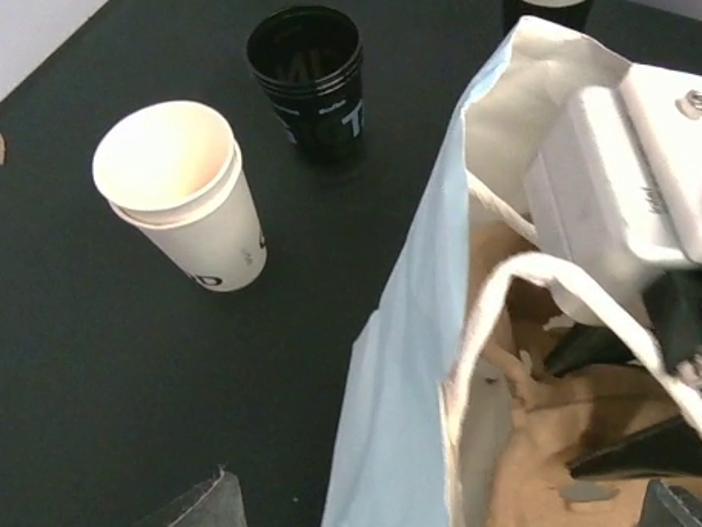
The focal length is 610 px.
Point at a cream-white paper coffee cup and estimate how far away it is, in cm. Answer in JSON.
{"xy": [169, 177], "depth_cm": 40.1}
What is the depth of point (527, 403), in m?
0.202
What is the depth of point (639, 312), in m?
0.108
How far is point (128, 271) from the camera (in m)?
0.482
